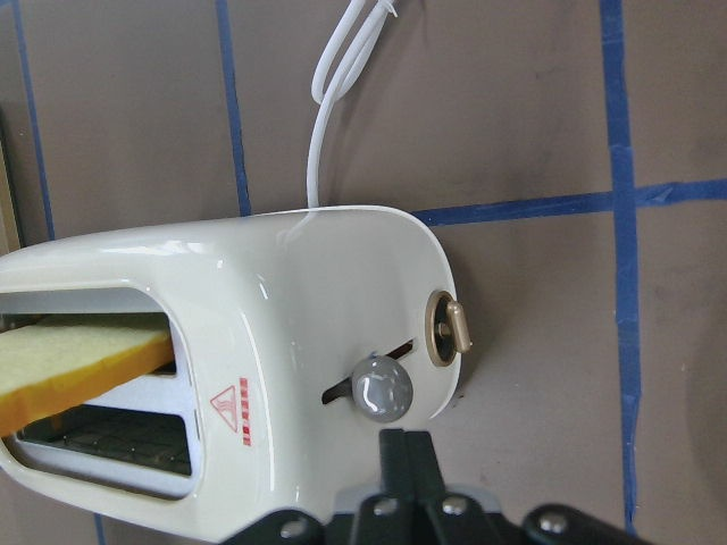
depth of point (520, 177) 28.5 centimeters.
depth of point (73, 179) 47.0 centimeters.
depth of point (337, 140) 33.5 centimeters.
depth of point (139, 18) 40.3 centimeters.
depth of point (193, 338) 19.1 centimeters.
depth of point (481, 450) 31.9 centimeters.
